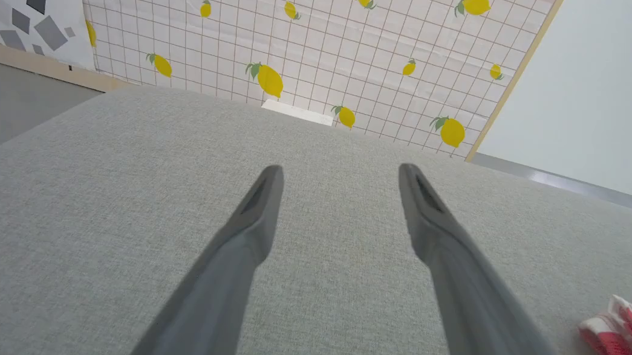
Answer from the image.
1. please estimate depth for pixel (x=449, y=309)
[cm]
around 6.7 centimetres
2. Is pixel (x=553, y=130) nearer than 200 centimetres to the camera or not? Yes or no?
yes
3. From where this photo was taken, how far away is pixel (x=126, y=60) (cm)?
around 89.4 centimetres
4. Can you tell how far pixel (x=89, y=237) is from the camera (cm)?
around 19.9 centimetres
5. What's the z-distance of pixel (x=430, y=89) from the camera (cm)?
around 81.2 centimetres
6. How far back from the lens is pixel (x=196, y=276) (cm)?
around 6.8 centimetres
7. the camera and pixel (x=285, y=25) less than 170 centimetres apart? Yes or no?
yes
